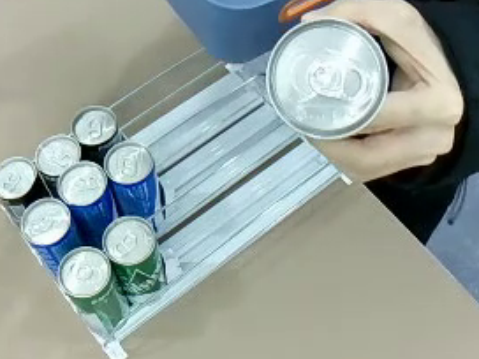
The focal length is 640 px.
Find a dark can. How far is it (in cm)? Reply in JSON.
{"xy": [81, 189], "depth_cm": 63.4}
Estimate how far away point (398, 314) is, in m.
0.717
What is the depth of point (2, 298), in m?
0.731
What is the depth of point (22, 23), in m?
0.923
